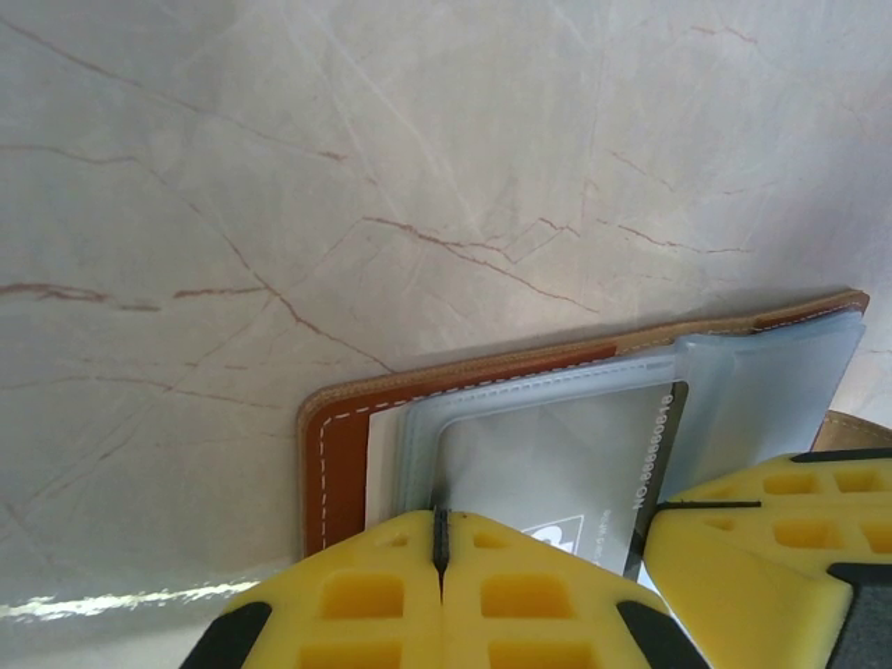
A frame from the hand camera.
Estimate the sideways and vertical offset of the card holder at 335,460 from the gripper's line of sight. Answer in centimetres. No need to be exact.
2 to the left and 2 up
